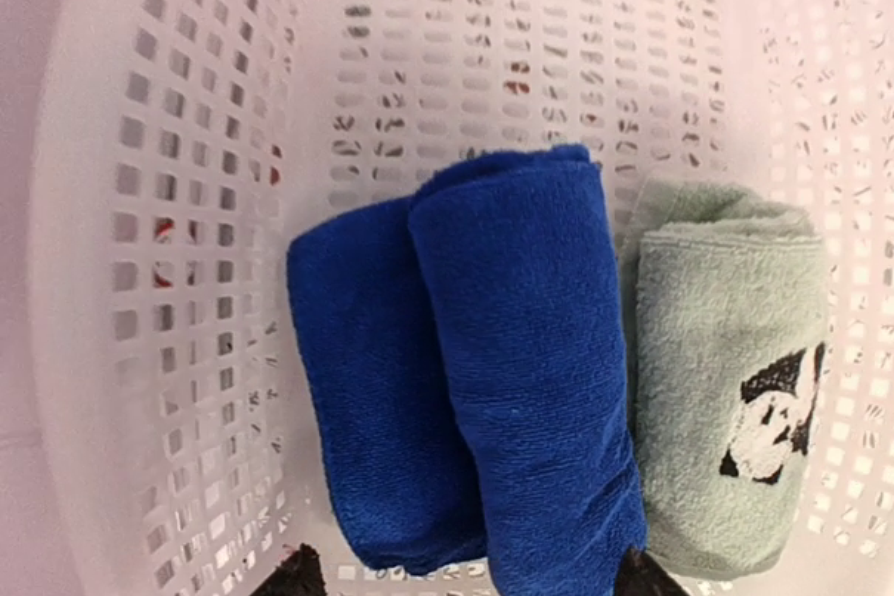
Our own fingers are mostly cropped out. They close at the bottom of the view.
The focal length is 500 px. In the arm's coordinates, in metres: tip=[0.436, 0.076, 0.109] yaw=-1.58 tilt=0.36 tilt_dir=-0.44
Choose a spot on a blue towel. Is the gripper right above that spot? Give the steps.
Blue towel: at (395, 454)
Going straight down, the gripper lands at: (440, 463)
Gap right in the image ≈ -0.014 m
Gap up in the image ≈ 0.003 m
Image right, in the arm's axes = (cos(yaw), sin(yaw)) = (cos(-1.58), sin(-1.58)) = (-0.009, -1.000)
Image up, in the arm's axes = (-sin(yaw), cos(yaw)) = (1.000, -0.009)
Move = gap right * image right + gap up * image up = -0.014 * (-0.009, -1.000) + 0.003 * (1.000, -0.009) = (0.003, 0.014) m
Target = tip + move = (0.436, 0.076) + (0.003, 0.014) = (0.439, 0.090) m
Length of the move = sqrt(0.003^2 + 0.014^2) = 0.014 m
Lined up (within 0.02 m)? 0.014 < 0.02, so yes
